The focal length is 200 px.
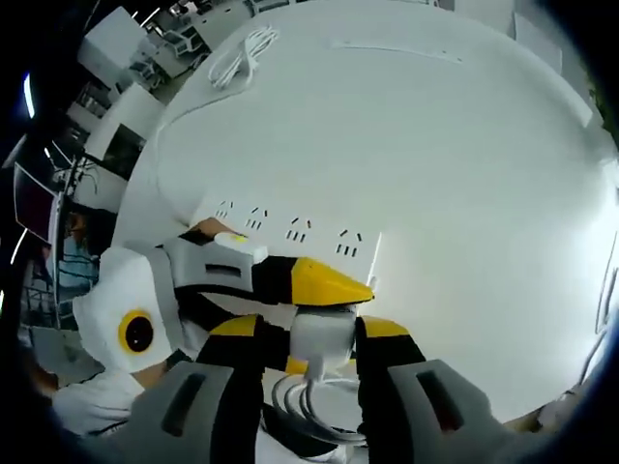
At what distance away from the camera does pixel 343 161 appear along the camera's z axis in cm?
21.6

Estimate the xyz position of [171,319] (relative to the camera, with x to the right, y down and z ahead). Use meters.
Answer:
(-0.092, 0.060, 0.104)

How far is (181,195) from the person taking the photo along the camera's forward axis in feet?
0.907

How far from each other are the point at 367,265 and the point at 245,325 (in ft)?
0.339

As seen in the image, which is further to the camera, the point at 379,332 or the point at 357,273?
the point at 357,273

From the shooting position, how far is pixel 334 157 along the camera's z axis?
0.724ft

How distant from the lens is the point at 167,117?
37.9cm

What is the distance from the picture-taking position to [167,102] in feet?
6.142

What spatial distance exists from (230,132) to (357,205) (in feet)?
0.744

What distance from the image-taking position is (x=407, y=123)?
207 millimetres

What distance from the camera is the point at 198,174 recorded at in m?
0.275

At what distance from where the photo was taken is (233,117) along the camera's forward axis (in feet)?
0.941

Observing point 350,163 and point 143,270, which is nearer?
point 143,270

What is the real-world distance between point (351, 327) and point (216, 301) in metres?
0.183

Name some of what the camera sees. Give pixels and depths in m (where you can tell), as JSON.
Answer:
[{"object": "white desk", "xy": [464, 174], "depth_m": 0.177}, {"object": "white power strip", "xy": [290, 230], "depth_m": 0.182}, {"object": "white charger", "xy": [325, 333], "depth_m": 0.100}, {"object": "coiled white cable", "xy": [242, 58]}]

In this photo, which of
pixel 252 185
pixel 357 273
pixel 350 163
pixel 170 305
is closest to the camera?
pixel 170 305

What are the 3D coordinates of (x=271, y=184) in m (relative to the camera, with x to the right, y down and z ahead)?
(-0.045, -0.053, 0.233)

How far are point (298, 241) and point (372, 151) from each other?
0.431 ft
